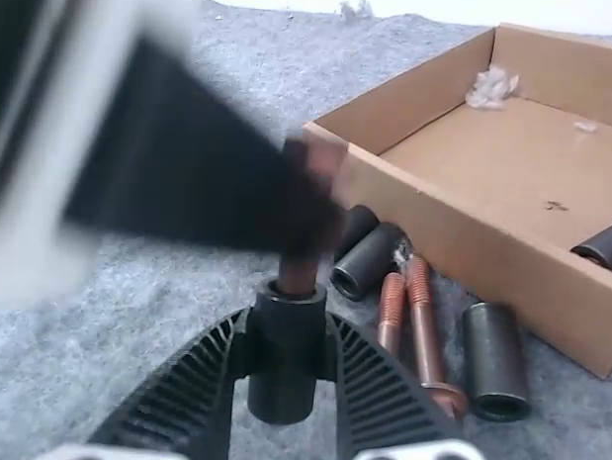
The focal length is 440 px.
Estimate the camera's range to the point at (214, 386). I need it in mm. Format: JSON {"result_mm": 91}
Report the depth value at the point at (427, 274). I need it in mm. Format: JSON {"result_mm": 183}
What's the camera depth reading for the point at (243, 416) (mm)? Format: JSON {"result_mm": 154}
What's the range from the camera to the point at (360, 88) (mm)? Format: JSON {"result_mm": 341}
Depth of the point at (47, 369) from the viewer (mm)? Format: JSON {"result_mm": 182}
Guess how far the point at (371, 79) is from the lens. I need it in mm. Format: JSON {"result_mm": 349}
